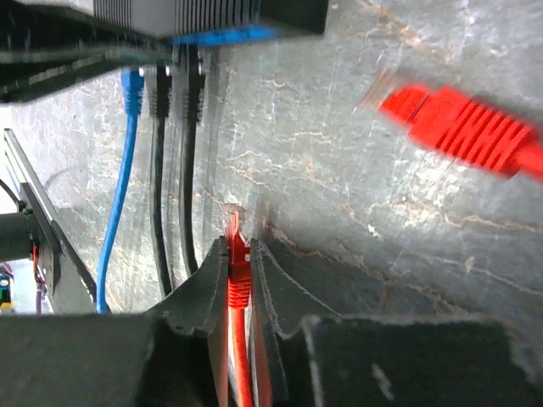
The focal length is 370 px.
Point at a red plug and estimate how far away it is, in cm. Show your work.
Location: (459, 127)
Opposite edges: (489, 170), (510, 116)
Size in the image = sqrt((510 - 489)^2 + (170 - 116)^2) = 58 px
Actual size ≈ 1.2 cm
Distance = focal length * actual size / size in the image = 370 * 1.2 / 58 = 7.7 cm
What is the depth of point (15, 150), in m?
0.583
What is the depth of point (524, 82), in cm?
7.7
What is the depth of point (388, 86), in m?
0.100
